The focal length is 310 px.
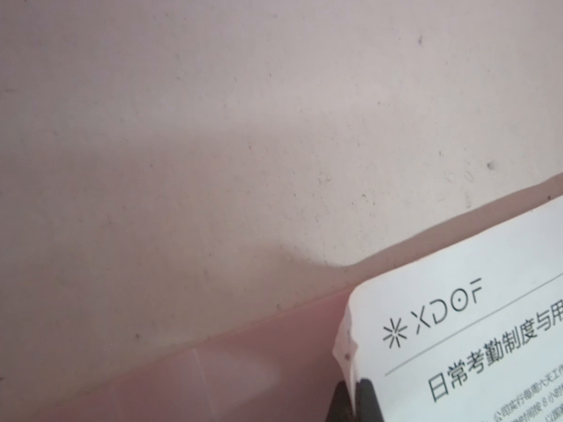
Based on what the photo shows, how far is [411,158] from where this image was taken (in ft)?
0.366

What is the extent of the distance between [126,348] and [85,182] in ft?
0.148

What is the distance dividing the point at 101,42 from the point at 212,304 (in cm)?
7.8

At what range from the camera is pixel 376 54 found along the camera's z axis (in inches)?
4.49

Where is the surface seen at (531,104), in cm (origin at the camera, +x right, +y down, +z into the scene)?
(11.0, -4.4, 12.0)

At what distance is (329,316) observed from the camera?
104mm

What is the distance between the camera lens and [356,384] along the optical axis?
8.6cm

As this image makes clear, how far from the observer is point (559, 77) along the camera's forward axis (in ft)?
0.406

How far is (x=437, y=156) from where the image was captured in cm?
11.3

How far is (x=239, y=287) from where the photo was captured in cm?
10.2

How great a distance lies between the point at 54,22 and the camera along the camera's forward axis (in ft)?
0.344

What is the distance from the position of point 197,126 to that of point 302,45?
4.5cm

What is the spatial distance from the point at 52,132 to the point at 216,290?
5.9cm

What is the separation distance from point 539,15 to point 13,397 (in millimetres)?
228

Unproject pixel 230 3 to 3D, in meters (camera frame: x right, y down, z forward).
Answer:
(-0.015, -0.063, 0.110)

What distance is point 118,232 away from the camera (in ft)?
0.331

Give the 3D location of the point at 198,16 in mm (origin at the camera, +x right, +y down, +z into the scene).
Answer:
(-24, -57, 109)

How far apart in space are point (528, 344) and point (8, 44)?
0.196 metres
